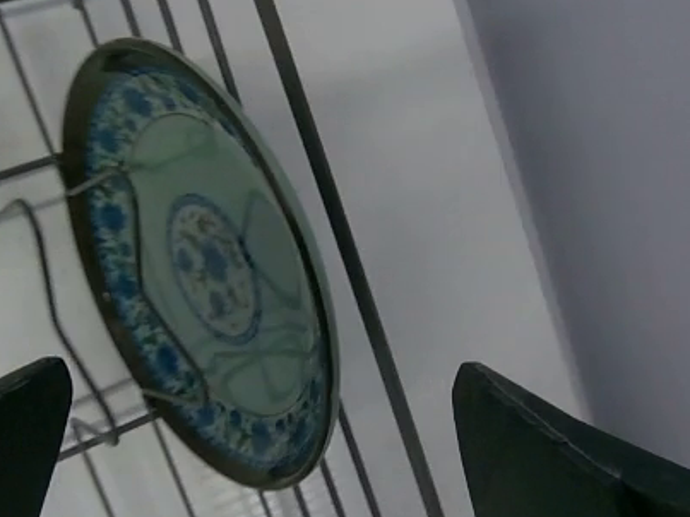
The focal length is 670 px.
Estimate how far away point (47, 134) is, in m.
0.274
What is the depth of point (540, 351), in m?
0.365
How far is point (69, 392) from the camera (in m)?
0.153
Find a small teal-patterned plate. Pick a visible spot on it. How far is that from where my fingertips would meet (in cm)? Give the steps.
Where the fingertips would meet: pixel (257, 377), depth ≈ 14.9 cm
Small teal-patterned plate: pixel (206, 278), depth ≈ 23.1 cm
Ahead = object depth - fingertip depth = 23.1 - 14.9 = 8.2 cm
Right of the fingertips ≈ -2.1 cm
Down from the fingertips ≈ -2.4 cm
Distance = √(ahead² + right² + down²) = √(8.2² + (-2.1)² + (-2.4)²) = 8.8 cm
